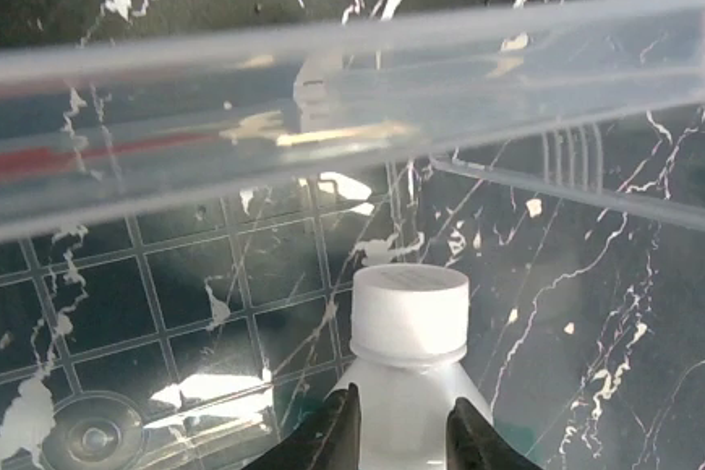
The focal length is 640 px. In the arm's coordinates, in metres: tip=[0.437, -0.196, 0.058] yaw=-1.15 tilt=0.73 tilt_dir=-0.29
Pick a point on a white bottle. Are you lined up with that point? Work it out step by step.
White bottle: at (409, 303)
Going straight down, the gripper lands at: (398, 410)
Gap right in the image ≈ 0.004 m
Gap up in the image ≈ 0.026 m
Image right, in the arm's axes = (cos(yaw), sin(yaw)) = (cos(-1.15), sin(-1.15)) = (0.408, -0.913)
Image up, in the arm's axes = (-sin(yaw), cos(yaw)) = (0.913, 0.408)
Move = gap right · image right + gap up · image up = 0.004 · (0.408, -0.913) + 0.026 · (0.913, 0.408) = (0.025, 0.007) m
Target = tip + move = (0.437, -0.196) + (0.025, 0.007) = (0.462, -0.189) m
Distance to move = √(0.025² + 0.007²) = 0.026 m
Lined up (within 0.02 m)? 0.026 ≥ 0.02, so no
